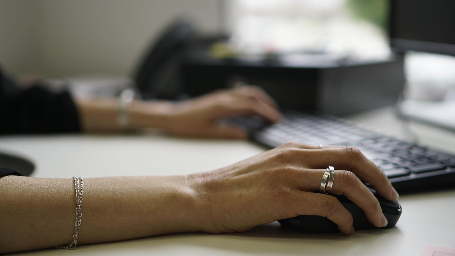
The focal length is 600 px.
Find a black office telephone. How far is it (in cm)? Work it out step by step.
Position in the image: (165, 61)
Opposite edges: (147, 98), (187, 17)
Span in pixels = √((187 − 147)² + (98 − 17)²) = 90 px
True span ≈ 15.1 cm
Distance = focal length × true span ÷ span in pixels = 600 × 15.1 ÷ 90 = 100.7 cm
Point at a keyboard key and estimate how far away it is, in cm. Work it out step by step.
Position in the image: (426, 167)
Opposite edges: (409, 169), (445, 166)
Span in pixels = √((445 − 409)² + (169 − 166)²) = 36 px
True span ≈ 3.3 cm
Distance = focal length × true span ÷ span in pixels = 600 × 3.3 ÷ 36 = 55.0 cm
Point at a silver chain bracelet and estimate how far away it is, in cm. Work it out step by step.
Position in the image: (79, 211)
Opposite edges: (71, 249), (81, 177)
Span in pixels = √((81 − 71)² + (249 − 177)²) = 73 px
True span ≈ 5.9 cm
Distance = focal length × true span ÷ span in pixels = 600 × 5.9 ÷ 73 = 48.5 cm
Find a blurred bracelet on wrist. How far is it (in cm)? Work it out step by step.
Position in the image: (125, 108)
Opposite edges: (122, 129), (128, 89)
Span in pixels = √((128 − 122)² + (129 − 89)²) = 40 px
True span ≈ 5.2 cm
Distance = focal length × true span ÷ span in pixels = 600 × 5.2 ÷ 40 = 78.0 cm
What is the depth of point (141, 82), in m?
1.021
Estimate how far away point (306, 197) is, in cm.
48.9
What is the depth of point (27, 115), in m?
0.765
